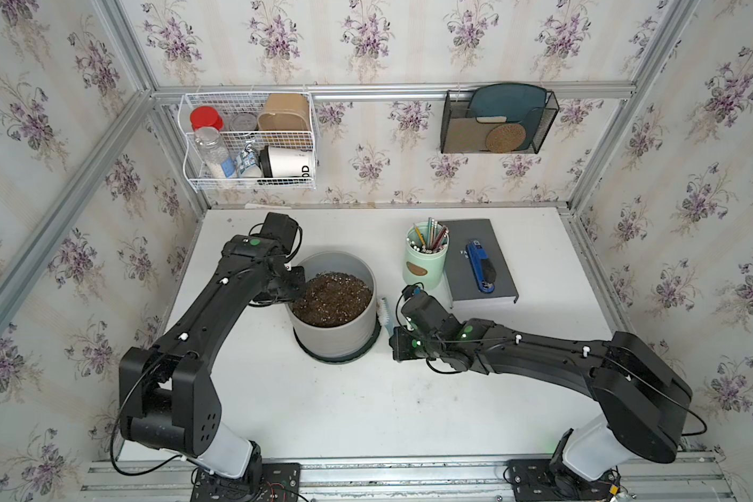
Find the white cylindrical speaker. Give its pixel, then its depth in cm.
(274, 162), 94.2 cm
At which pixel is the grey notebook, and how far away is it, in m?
(477, 269), 1.010 m
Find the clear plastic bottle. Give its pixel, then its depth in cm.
(213, 154), 92.6 cm
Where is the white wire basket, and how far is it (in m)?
(230, 144), 0.958 m
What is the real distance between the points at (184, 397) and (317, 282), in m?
0.519
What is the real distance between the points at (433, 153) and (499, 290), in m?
0.438
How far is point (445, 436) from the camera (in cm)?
81.3
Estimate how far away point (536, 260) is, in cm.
109.3
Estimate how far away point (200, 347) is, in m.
0.455
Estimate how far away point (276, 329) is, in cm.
95.9
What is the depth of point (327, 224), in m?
1.266
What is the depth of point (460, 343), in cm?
63.7
